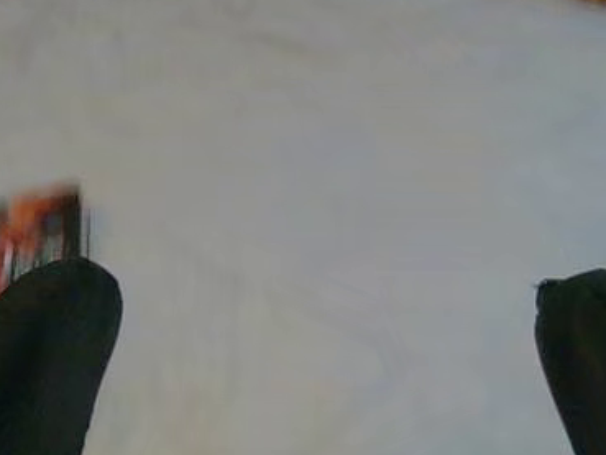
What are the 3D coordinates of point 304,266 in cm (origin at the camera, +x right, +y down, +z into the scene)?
(0.1, 2.5, 41.5)

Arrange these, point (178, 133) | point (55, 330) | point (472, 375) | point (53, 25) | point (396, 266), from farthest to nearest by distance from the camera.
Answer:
point (53, 25) > point (178, 133) > point (396, 266) > point (472, 375) > point (55, 330)

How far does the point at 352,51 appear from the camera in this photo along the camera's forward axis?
67.5 centimetres

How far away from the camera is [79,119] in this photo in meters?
0.616

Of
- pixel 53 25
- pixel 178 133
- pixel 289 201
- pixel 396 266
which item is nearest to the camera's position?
pixel 396 266

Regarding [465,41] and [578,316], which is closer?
[578,316]

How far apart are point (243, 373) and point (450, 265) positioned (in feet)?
0.463

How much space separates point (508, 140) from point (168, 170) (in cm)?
25.9

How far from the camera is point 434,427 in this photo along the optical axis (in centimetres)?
31.8

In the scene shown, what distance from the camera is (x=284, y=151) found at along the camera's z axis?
529 mm

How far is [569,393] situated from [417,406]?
24.2cm

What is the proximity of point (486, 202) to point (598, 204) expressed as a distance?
69 mm

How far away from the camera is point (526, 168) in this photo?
47.8 centimetres

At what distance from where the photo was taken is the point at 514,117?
535 millimetres

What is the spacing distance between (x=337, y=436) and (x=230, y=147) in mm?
287

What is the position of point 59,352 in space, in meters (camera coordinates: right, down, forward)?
(-0.029, 0.015, 0.079)

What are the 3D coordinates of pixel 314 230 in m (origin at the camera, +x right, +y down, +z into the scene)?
(0.007, 0.003, 0.444)

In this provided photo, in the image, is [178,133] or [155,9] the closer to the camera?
[178,133]

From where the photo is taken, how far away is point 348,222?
0.447 m

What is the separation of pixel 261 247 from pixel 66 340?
0.352 metres

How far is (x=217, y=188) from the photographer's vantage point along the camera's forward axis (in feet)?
1.628

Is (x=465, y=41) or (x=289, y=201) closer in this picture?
(x=289, y=201)

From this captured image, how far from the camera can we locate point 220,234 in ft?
1.477
